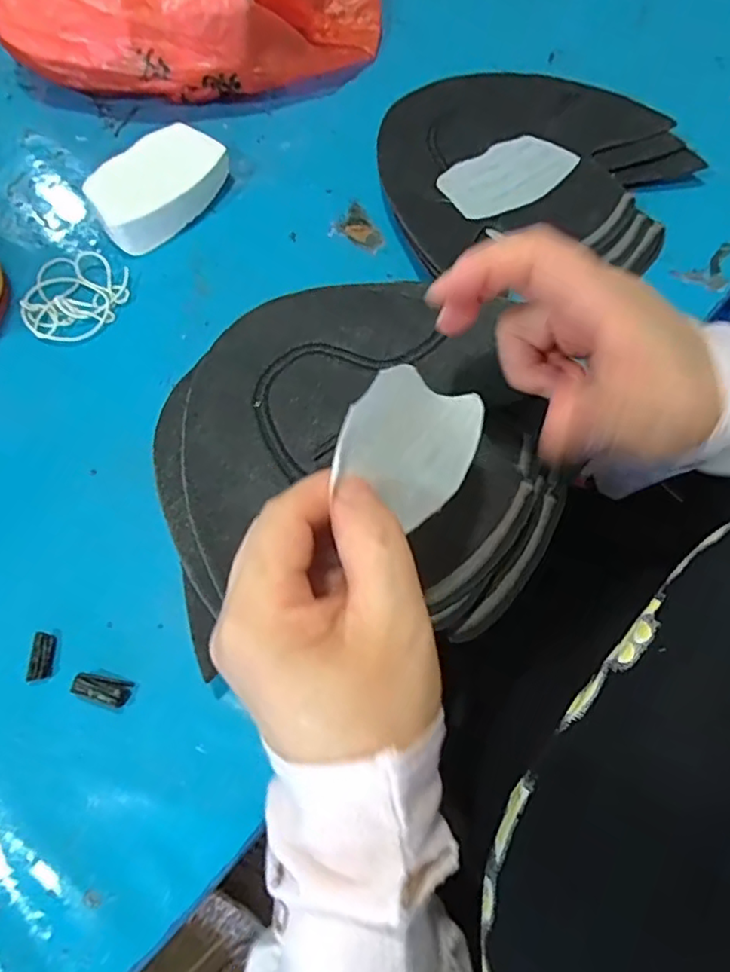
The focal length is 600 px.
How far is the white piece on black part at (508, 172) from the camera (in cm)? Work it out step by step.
Edges: (456, 208), (572, 152)
Physical size: about 8.9 cm
Size in pixels = sqrt((572 - 456)^2 + (208 - 152)^2) = 129 px
Depth = focal length * physical size / size in pixels = 600 * 8.9 / 129 = 41.4 cm
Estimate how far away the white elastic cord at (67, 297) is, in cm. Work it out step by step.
Edges: (19, 300), (128, 300)
Physical size: about 7.2 cm
Size in pixels = 128 - 19 = 109 px
Depth = focal length * physical size / size in pixels = 600 * 7.2 / 109 = 39.6 cm
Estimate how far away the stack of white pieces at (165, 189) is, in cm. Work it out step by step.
Edges: (102, 225), (223, 145)
Physical size: about 10.0 cm
Size in pixels = sqrt((223 - 102)^2 + (225 - 145)^2) = 145 px
Depth = focal length * physical size / size in pixels = 600 * 10.0 / 145 = 41.4 cm
